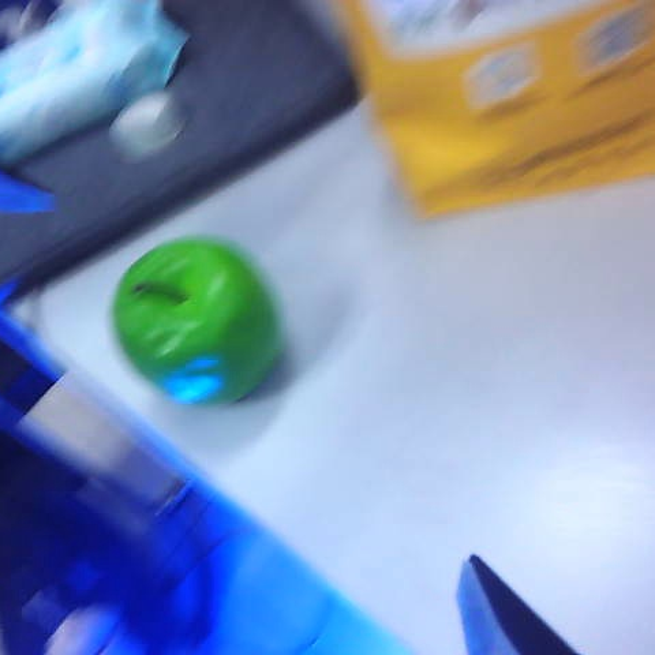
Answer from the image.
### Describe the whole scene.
A round green fruit with a short stem rests on a pale, smooth surface, with a yellow package standing near the top right. A dark area with a light blue item lies at the upper left. Bright blue gripper parts show along the lower left and bottom edges.

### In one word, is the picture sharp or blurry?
Blurry

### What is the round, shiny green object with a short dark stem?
A green apple

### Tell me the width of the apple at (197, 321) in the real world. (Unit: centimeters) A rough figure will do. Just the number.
7

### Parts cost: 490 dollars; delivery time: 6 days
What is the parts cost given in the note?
490 dollars

